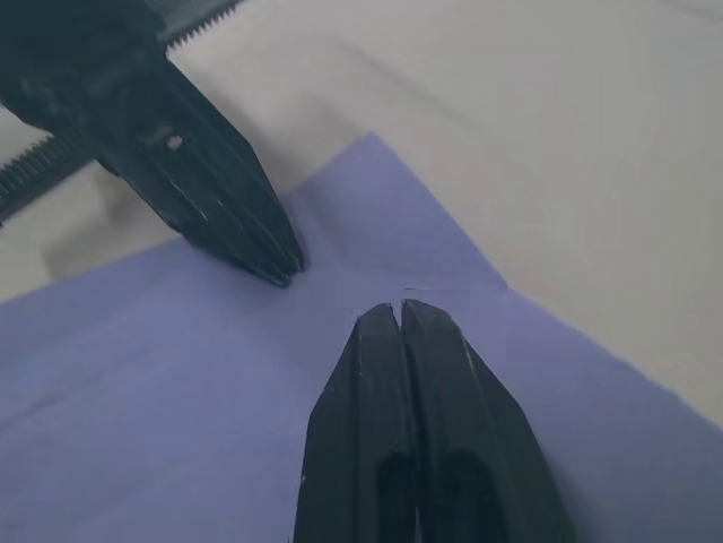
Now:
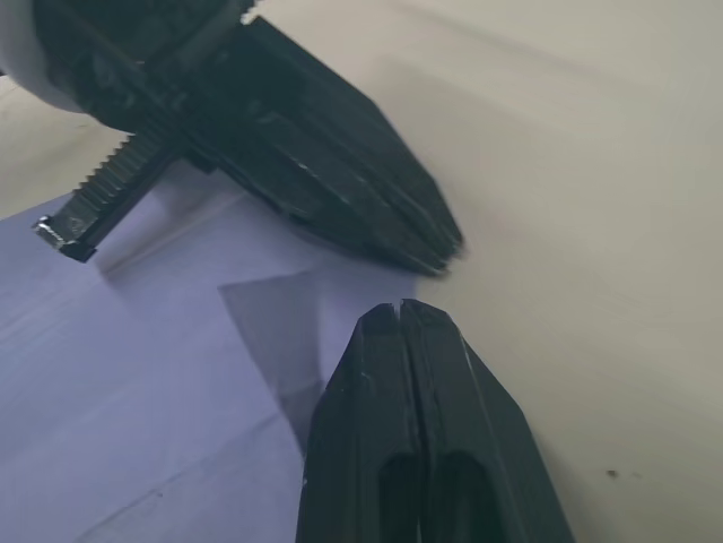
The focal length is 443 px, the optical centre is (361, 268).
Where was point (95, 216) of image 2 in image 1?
moved
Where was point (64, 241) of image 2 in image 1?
moved
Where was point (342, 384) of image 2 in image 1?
on the gripper
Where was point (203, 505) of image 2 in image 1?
out of view
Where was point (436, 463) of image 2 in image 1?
on the gripper
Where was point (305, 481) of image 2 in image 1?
on the gripper
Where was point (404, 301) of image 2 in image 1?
on the gripper
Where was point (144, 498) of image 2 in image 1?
out of view
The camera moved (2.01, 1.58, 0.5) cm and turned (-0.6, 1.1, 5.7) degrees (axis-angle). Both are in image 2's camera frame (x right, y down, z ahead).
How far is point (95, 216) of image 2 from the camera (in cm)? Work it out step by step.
Same point in image 1: it moved, so can't triangulate
Estimated depth ~ 10.5 cm
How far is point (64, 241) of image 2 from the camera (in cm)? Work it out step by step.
Same point in image 1: it moved, so can't triangulate
Estimated depth ~ 10.4 cm
